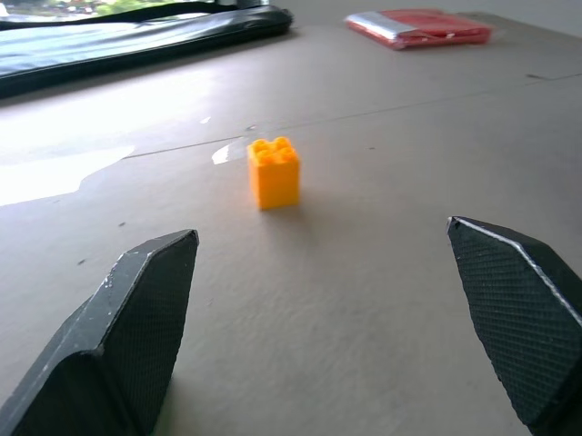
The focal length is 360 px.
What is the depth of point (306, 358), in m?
0.159
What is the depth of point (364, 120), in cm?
35.6
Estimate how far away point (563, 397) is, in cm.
6.1
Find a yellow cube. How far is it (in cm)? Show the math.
Pixel: (274, 172)
Edge pixels: (271, 141), (278, 207)
Apparent size = √((278 − 271)² + (207 − 141)²) = 66 px
Physical size ≈ 4.5 cm
Depth = focal length × physical size / apparent size = 360 × 4.5 / 66 = 24.5 cm
